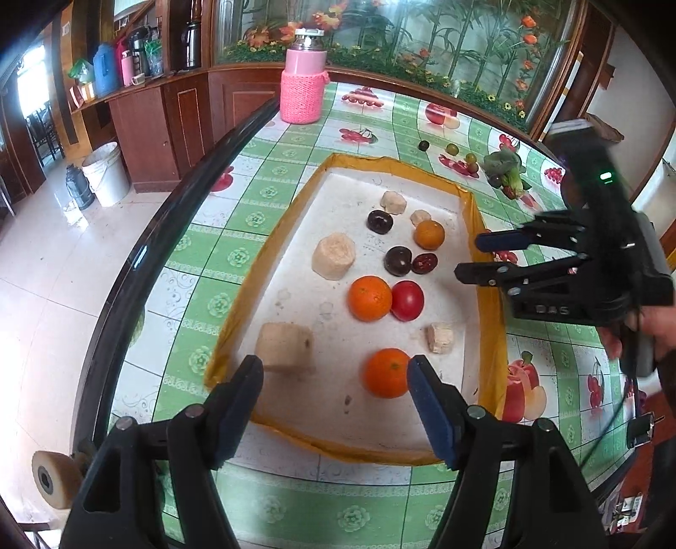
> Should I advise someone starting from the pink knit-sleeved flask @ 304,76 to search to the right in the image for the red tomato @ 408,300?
yes
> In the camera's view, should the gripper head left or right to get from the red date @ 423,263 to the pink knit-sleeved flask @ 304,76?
left
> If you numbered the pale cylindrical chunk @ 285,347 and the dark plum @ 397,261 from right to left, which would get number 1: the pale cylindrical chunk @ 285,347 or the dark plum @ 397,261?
the dark plum
